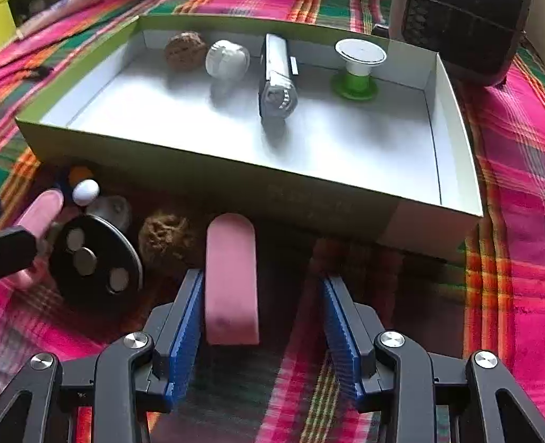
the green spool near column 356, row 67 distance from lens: 0.18 m.
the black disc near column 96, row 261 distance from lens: 0.11 m.
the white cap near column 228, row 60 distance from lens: 0.19 m.
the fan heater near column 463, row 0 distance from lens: 0.17 m.
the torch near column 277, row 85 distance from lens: 0.17 m.
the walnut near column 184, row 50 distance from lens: 0.20 m.
